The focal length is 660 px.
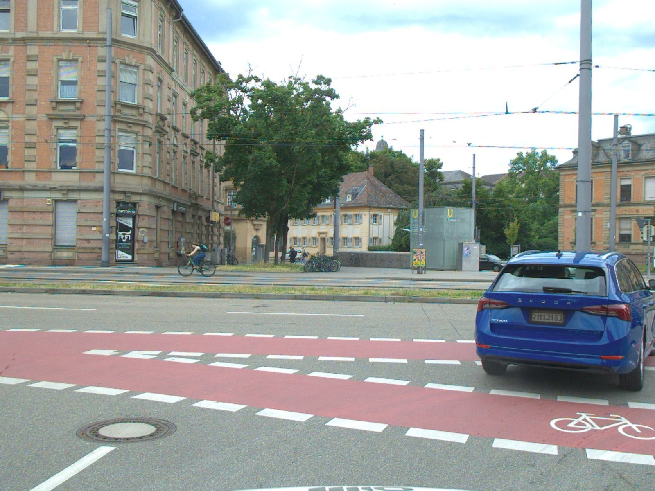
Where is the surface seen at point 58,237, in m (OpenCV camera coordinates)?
(-14.42, -0.41, 35.44)

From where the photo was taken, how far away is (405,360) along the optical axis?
28.9 ft

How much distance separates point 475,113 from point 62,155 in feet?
84.9

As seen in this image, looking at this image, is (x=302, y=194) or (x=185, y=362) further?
(x=302, y=194)

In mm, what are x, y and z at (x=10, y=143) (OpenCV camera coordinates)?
(-17004, -5212, 35345)

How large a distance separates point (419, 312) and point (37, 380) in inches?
343

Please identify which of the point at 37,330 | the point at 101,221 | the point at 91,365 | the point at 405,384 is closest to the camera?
the point at 405,384

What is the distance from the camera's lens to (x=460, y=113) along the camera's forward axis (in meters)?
21.2

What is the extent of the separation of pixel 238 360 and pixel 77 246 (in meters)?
29.1

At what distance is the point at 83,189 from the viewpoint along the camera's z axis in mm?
34971

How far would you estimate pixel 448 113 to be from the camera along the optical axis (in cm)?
2126

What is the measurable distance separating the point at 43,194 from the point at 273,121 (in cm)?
1314

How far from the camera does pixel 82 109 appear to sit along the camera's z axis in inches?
1385

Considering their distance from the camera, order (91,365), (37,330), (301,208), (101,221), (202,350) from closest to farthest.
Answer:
(91,365)
(202,350)
(37,330)
(101,221)
(301,208)

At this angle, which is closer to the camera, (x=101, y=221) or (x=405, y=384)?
(x=405, y=384)

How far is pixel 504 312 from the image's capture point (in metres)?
6.96

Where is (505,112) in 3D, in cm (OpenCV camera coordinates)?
(577, -411, 2138)

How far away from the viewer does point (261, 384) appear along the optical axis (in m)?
7.24

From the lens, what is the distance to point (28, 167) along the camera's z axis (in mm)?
35225

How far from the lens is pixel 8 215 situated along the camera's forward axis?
117 feet

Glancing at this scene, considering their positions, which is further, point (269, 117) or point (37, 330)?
point (269, 117)

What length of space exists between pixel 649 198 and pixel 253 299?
65440mm

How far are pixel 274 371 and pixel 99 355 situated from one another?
2.61m
